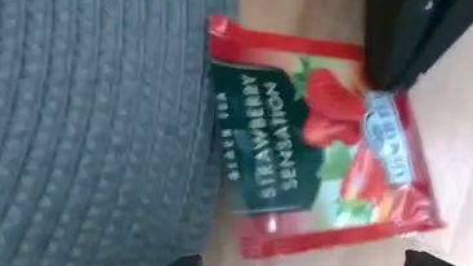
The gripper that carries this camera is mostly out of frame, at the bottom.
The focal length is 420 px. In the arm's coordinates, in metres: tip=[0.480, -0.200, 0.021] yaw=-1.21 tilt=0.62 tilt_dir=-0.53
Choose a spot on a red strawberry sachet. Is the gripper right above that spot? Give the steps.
Red strawberry sachet: pixel (328, 174)
Spot straight below the gripper: (294, 261)
Gap right in the picture ≈ 0.011 m
Gap up in the picture ≈ 0.025 m
Picture right, in the arm's axes = (cos(yaw), sin(yaw)) = (cos(-1.21), sin(-1.21)) = (0.353, -0.936)
Picture up, in the arm's axes = (-sin(yaw), cos(yaw)) = (0.936, 0.353)
Move = gap right × picture right + gap up × picture up = 0.011 × (0.353, -0.936) + 0.025 × (0.936, 0.353) = (0.027, -0.001) m
Target = tip + move = (0.480, -0.200) + (0.027, -0.001) = (0.507, -0.201) m
Length of the move = √(0.027² + (-0.001)²) = 0.027 m
Lined up (within 0.02 m)? 0.027 ≥ 0.02, so no
